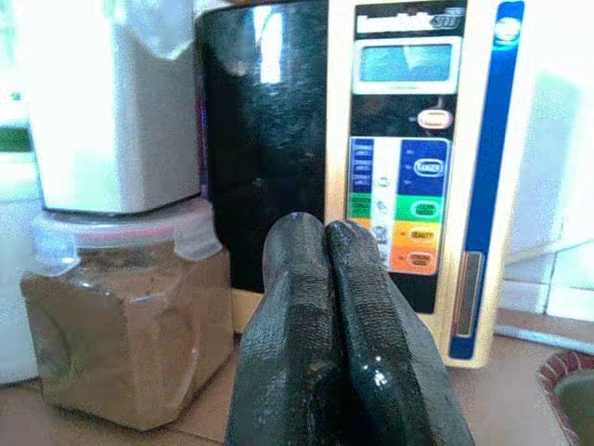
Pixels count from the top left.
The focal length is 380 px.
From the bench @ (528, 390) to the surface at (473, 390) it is 1.9 inches.
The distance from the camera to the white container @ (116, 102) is 9.0 inches.
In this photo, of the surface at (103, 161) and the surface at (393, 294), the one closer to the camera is the surface at (393, 294).
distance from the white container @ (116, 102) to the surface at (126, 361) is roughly 6.3 inches
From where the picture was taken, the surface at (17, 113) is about 10.7 inches away.
